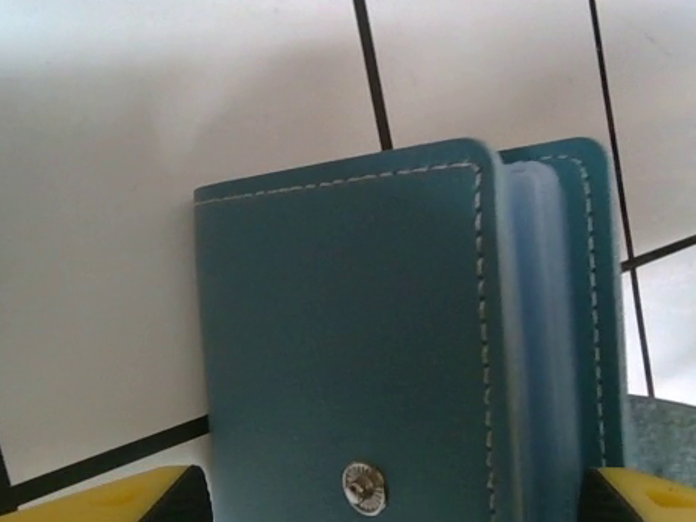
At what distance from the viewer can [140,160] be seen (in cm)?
12.5

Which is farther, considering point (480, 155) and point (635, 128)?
point (635, 128)

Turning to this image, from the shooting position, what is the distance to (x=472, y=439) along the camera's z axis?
0.081m

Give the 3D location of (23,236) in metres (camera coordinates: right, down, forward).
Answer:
(-0.059, -0.004, 0.114)

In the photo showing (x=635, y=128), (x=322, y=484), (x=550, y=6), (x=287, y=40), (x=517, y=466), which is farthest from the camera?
(x=635, y=128)

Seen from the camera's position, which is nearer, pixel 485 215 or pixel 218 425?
pixel 485 215

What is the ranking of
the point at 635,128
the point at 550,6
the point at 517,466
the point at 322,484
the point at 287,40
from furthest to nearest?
the point at 635,128
the point at 550,6
the point at 287,40
the point at 322,484
the point at 517,466

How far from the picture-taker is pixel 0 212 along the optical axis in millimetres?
112

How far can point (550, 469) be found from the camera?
89 millimetres

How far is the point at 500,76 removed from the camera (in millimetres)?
180

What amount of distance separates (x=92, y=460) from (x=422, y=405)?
0.229 feet

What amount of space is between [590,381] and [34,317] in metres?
0.099

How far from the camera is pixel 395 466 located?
3.58 inches

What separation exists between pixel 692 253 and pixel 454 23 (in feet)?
0.467

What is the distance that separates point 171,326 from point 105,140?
0.039 metres

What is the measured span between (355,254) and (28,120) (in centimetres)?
6.8

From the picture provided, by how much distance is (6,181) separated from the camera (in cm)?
11.2

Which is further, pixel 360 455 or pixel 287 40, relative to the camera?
pixel 287 40

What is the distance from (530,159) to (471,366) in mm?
38

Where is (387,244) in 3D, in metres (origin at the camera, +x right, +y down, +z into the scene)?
(0.006, -0.002, 0.089)

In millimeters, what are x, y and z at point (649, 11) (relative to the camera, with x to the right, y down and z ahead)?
(115, -96, 224)

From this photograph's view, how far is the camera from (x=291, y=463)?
108 millimetres

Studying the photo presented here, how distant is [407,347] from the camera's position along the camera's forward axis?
0.088 m
